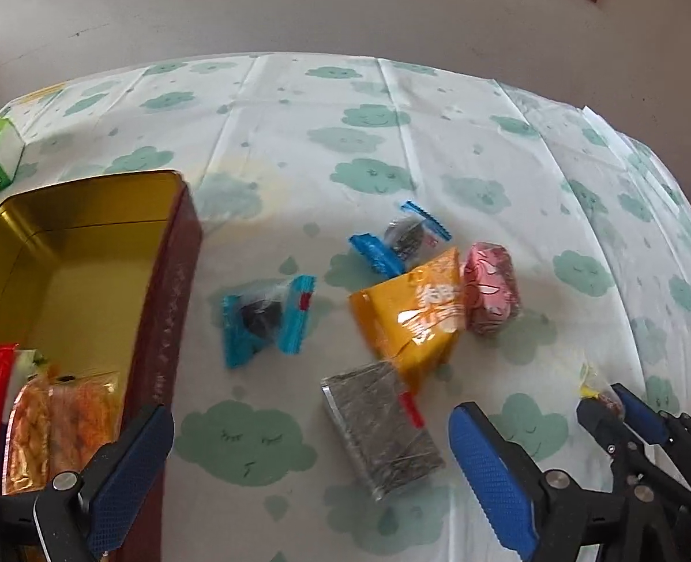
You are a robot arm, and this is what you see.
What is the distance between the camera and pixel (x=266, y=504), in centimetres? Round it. 15 centimetres.
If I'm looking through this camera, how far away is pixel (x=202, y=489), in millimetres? I'd say 145 millimetres.
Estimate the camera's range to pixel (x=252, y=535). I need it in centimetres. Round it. Close to 14 centimetres.
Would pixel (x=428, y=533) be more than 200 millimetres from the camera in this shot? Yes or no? No
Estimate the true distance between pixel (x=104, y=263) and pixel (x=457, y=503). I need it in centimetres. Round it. Estimated: 27 centimetres.
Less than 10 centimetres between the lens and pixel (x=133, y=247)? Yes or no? No
